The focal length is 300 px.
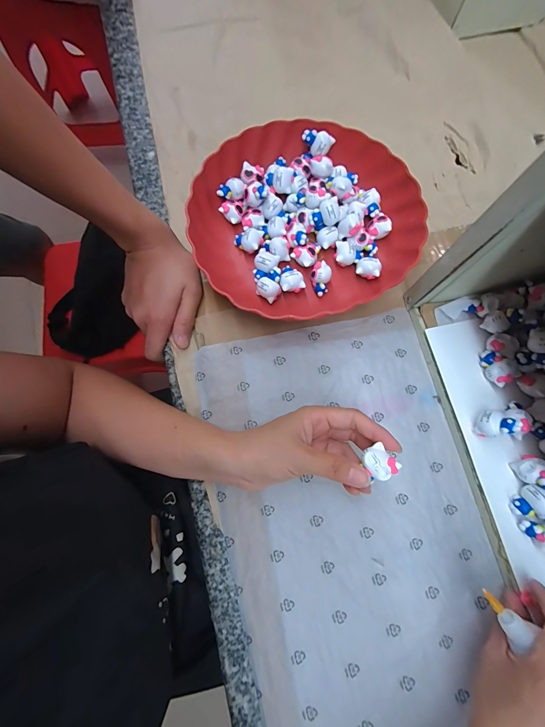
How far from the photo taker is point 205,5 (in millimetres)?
451

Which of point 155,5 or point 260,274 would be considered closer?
point 260,274

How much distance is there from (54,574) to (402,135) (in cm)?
56.0

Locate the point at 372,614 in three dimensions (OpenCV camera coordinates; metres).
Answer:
(0.086, 0.217, 0.259)

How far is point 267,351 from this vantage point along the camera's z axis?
31.1cm

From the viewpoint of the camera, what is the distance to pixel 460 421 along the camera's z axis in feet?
0.953

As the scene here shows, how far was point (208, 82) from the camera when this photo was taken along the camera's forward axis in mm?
416

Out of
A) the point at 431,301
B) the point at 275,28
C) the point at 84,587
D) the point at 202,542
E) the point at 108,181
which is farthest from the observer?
the point at 275,28

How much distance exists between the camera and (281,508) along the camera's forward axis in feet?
0.900

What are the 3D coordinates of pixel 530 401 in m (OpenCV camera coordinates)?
(0.249, 0.037, 0.290)

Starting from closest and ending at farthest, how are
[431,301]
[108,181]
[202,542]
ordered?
[108,181] < [202,542] < [431,301]

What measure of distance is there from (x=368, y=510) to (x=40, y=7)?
5.269 feet

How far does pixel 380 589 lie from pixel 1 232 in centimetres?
82.3

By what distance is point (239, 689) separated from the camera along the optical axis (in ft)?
0.837

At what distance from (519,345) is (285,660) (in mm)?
353

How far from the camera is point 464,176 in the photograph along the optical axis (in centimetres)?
37.9

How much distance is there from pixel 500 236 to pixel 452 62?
1.404ft

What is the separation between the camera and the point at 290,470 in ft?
0.724

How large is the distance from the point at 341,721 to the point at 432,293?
373 millimetres

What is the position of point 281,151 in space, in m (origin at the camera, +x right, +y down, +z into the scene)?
(0.011, -0.257, 0.364)

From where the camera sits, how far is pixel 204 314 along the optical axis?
329 mm

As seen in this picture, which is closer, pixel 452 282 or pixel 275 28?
pixel 452 282

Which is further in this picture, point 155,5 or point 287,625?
point 155,5
